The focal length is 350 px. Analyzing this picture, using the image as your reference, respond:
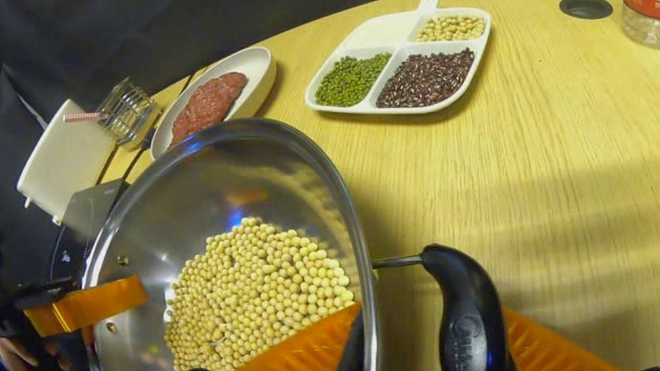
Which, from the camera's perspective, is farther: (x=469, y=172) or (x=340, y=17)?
(x=340, y=17)

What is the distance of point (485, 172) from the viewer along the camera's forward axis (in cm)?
18.5

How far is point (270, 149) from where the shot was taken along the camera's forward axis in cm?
20.2

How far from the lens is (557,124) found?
0.174 meters

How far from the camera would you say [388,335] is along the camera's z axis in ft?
0.538

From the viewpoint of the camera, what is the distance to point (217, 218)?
0.265 m

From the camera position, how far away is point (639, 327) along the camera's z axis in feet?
0.302

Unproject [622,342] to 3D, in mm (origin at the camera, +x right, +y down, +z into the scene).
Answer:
(124, 88, 94)

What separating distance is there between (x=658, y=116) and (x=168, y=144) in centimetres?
52.9

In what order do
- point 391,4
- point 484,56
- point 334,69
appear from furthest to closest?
point 391,4, point 334,69, point 484,56

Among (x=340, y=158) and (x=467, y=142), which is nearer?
(x=467, y=142)

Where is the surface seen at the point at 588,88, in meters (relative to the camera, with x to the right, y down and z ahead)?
(0.173, -0.077, 0.173)

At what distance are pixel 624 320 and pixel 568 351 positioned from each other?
0.191 feet

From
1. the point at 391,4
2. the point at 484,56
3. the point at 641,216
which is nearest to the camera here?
the point at 641,216

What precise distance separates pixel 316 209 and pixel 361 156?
0.065m

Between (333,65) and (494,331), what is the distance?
1.016 feet

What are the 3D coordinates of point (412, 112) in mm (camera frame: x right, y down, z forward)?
(56, -58, 223)

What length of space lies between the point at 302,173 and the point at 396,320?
4.16 inches

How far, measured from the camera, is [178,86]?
62.1 cm

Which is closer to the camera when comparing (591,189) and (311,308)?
(591,189)

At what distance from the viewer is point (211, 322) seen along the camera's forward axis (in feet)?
0.726

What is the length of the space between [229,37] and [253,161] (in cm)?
43.9

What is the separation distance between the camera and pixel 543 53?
0.210 meters
